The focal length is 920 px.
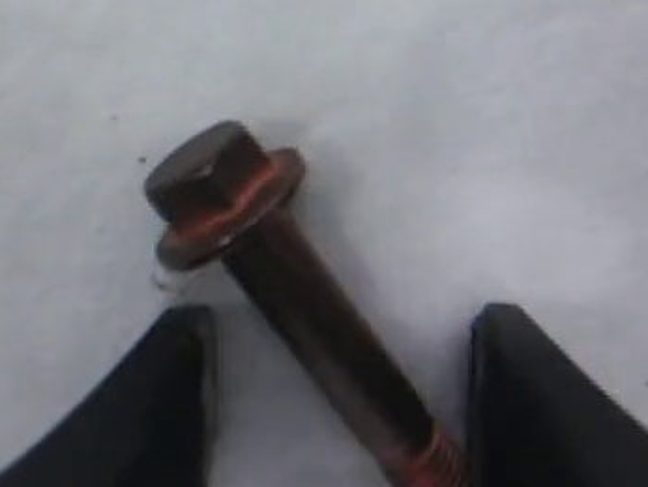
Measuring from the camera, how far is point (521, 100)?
4.67 inches

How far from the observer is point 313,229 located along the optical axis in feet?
0.405

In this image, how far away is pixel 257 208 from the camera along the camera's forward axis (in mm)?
103

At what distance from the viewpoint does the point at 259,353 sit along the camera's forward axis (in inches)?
5.08

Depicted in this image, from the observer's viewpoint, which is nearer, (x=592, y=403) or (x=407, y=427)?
(x=592, y=403)

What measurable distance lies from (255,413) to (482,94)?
5.4 centimetres

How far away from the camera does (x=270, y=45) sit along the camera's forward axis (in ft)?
0.374

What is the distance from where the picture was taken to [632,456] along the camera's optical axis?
8.4 centimetres

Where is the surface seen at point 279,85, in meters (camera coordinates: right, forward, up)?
(-0.006, 0.116, 0.020)

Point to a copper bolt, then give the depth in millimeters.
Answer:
[291, 276], 110 millimeters

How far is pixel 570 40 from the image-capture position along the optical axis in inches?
4.58

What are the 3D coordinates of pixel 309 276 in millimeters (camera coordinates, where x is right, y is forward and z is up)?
(-2, 111, -4)

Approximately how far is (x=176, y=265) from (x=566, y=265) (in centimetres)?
5.5

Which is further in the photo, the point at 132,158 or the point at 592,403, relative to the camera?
the point at 132,158

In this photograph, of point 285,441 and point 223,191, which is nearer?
point 223,191

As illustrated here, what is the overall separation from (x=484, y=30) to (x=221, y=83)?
3.4 cm

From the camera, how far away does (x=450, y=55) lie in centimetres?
11.6

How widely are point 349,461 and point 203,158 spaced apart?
5.5 cm
